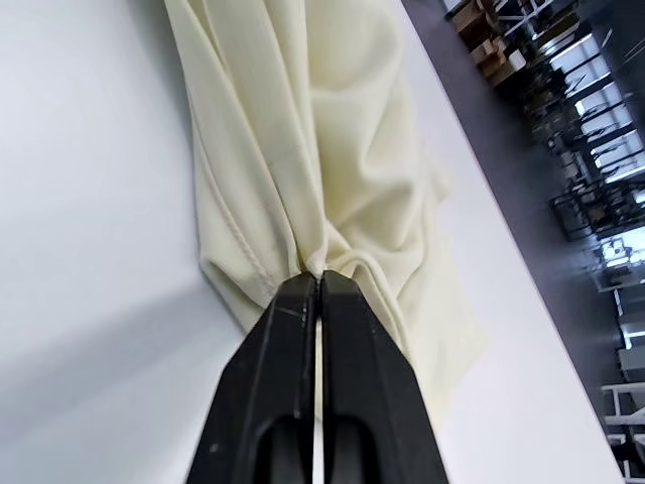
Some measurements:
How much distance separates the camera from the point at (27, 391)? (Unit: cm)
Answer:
6.1 centimetres
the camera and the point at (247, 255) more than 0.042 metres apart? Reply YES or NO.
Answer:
YES
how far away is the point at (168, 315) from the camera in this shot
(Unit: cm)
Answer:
8.6 centimetres
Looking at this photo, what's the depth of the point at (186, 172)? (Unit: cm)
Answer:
9.6 centimetres
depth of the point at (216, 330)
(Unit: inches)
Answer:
3.5 inches
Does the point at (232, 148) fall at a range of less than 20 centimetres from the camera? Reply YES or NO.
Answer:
YES
